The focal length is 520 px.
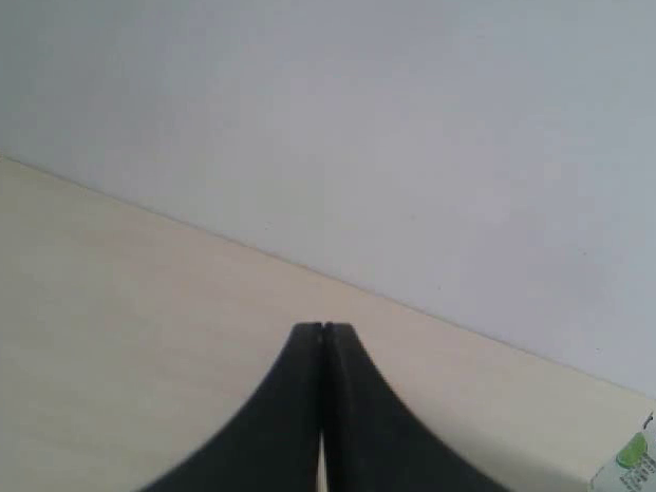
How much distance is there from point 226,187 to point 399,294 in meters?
0.261

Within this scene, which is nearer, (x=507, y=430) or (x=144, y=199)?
(x=507, y=430)

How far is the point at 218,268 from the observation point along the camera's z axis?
0.610m

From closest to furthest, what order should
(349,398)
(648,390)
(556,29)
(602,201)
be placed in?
(349,398)
(556,29)
(602,201)
(648,390)

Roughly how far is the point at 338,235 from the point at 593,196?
0.975ft

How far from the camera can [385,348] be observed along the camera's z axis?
0.589 metres

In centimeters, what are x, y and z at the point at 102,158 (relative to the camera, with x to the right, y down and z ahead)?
(-27.3, -10.6, 62.9)

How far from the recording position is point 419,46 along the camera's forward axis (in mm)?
540

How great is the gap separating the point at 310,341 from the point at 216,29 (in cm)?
52.3

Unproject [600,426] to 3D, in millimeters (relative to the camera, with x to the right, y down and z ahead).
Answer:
(313, 207, 618)

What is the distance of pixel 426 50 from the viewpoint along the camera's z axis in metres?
0.541

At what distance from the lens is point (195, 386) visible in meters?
0.434

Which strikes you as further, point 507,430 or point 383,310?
point 383,310

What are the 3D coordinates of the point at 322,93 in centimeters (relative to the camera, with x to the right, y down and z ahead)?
(-0.6, -16.9, 57.1)

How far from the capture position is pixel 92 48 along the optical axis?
0.569 m

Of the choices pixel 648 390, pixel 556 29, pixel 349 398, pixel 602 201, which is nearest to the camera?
pixel 349 398

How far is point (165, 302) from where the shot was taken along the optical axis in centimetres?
51.6

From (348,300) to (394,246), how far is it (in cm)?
9.0

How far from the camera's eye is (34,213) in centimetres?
55.6

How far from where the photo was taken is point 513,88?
21.74 inches

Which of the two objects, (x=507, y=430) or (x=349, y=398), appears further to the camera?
(x=507, y=430)

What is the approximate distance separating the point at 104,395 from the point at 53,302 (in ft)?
0.368

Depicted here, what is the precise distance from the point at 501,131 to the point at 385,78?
0.142 m
